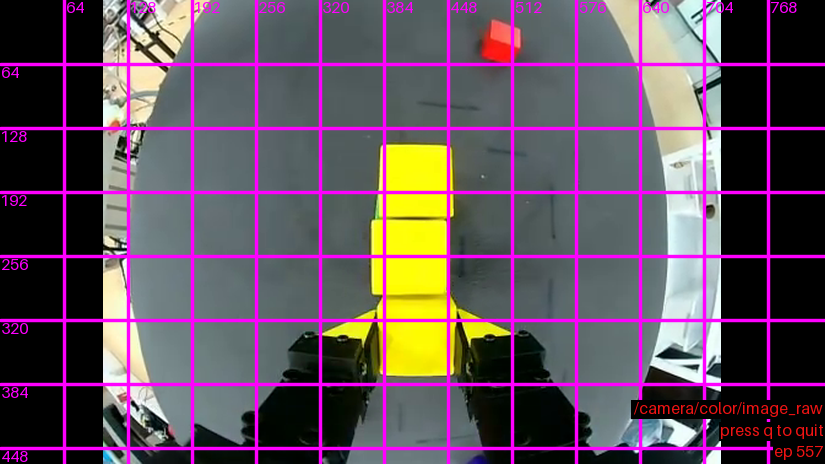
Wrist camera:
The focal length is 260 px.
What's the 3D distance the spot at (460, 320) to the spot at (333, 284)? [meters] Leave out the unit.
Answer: 0.121
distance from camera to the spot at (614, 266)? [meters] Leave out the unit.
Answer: 0.201
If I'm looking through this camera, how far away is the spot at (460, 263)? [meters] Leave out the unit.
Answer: 0.193
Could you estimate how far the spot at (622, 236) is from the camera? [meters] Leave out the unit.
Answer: 0.203
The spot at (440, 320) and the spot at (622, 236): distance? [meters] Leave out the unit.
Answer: 0.234
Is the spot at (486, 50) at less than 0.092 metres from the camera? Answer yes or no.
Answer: no
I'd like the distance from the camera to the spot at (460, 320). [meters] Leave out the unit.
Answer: 0.093
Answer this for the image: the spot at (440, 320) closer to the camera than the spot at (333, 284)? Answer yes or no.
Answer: yes
